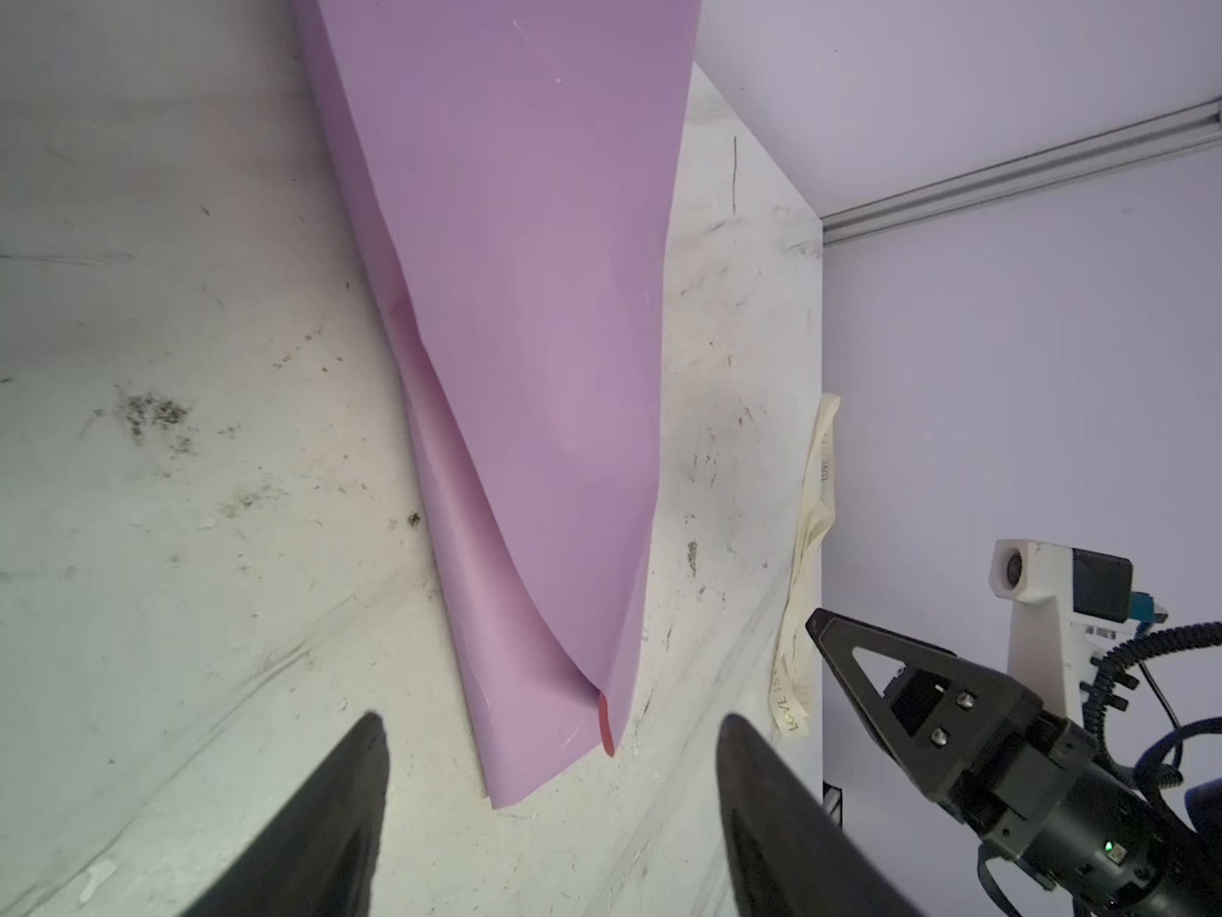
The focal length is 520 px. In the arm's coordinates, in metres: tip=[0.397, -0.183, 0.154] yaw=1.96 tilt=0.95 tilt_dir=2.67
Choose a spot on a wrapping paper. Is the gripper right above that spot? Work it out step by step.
Wrapping paper: pixel (533, 294)
Going straight down, the gripper lands at: (279, 629)
Error right in the picture ≈ 0.062 m
Error up in the picture ≈ 0.117 m
Picture right, in the arm's axes = (cos(yaw), sin(yaw)) = (cos(1.96), sin(1.96)) = (-0.379, 0.925)
Picture up, in the arm's axes = (-sin(yaw), cos(yaw)) = (-0.925, -0.379)
Move = error right × picture right + error up × picture up = 0.062 × (-0.379, 0.925) + 0.117 × (-0.925, -0.379) = (-0.132, 0.013) m
Goal = tip + move = (0.397, -0.183) + (-0.132, 0.013) = (0.265, -0.170) m
Distance to move = √((-0.132)² + 0.013²) = 0.133 m
Lined up (within 0.02 m)? 0.133 ≥ 0.02, so no
